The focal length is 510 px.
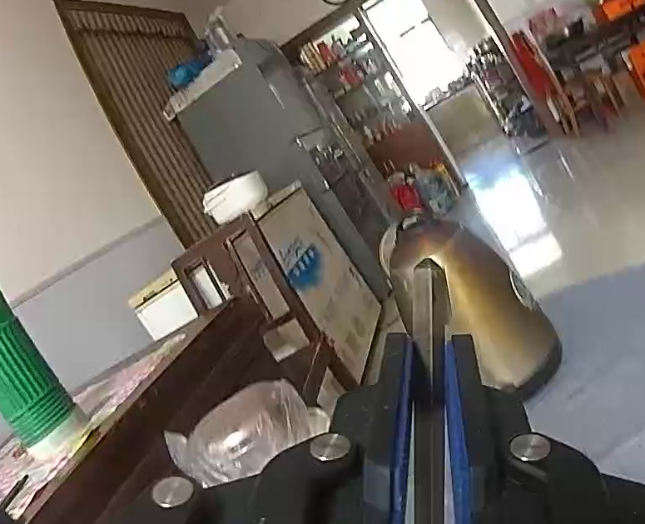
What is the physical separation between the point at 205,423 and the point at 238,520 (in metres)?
0.55

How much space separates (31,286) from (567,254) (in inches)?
88.92

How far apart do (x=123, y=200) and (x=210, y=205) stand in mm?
456

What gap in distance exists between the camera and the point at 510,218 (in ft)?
9.86

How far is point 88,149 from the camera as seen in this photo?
233.6 centimetres

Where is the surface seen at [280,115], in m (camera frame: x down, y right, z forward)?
(-0.843, -0.259, 2.904)

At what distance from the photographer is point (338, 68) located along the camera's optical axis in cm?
449.2

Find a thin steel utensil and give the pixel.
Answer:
(429,310)

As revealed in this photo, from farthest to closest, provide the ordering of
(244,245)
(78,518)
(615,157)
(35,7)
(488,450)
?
(615,157), (35,7), (244,245), (78,518), (488,450)

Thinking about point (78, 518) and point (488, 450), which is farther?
point (78, 518)

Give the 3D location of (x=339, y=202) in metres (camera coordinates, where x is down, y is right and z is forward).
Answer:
(-0.353, 0.097, 3.026)

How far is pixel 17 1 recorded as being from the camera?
213.4cm

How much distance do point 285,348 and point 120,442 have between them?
1.11m

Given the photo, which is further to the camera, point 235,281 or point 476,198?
point 476,198

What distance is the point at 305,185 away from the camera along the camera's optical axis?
2996 millimetres

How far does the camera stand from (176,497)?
0.07 meters

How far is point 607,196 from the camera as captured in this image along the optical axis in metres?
2.35

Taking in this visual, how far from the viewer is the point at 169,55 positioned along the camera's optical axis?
3.41 meters
